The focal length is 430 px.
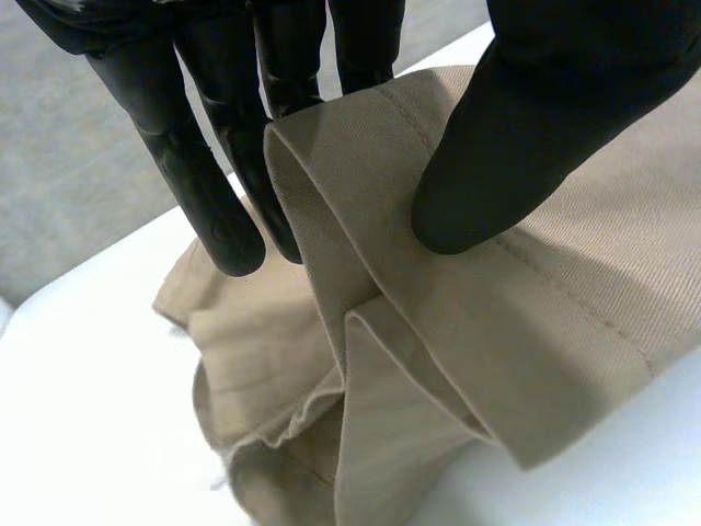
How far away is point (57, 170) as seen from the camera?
0.631 meters

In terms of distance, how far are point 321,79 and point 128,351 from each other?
21.40 inches

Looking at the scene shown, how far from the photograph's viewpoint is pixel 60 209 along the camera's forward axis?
0.652 meters

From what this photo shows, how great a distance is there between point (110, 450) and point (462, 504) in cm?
27.6

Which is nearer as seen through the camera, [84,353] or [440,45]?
[84,353]

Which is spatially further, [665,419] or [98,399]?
[98,399]

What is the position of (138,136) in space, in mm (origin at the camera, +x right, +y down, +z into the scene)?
(-329, -201, 660)

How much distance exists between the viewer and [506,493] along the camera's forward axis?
29.2cm

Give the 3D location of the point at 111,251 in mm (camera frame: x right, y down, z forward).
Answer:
(-380, -24, 676)

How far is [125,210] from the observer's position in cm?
69.1

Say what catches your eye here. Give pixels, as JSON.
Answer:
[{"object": "shorts", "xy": [439, 330]}]

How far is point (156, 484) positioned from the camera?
0.315 meters

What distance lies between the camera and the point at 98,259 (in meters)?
0.667

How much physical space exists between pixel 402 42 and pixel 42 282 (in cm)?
73.5

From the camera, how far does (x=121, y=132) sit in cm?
64.7

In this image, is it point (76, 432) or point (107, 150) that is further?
point (107, 150)

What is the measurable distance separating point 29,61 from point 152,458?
1.842 feet

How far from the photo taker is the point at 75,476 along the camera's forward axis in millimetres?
335
